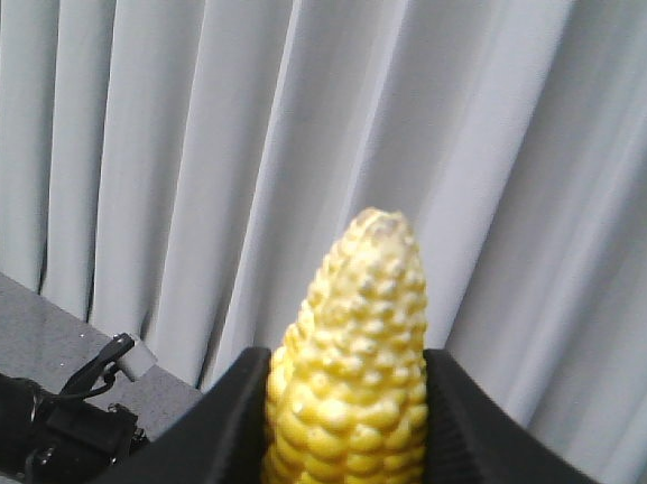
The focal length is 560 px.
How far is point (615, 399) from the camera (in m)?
0.609
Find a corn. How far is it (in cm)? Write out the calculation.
Location: (345, 408)
Edges: (270, 372), (424, 375)
Apparent size = sqrt((424 - 270)**2 + (375 - 372)**2) = 154 px
True size ~ 2.9 cm
Depth = focal length * true size / apparent size = 560 * 2.9 / 154 = 10.5 cm
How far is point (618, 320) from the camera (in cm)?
59.1
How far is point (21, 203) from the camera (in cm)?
92.6
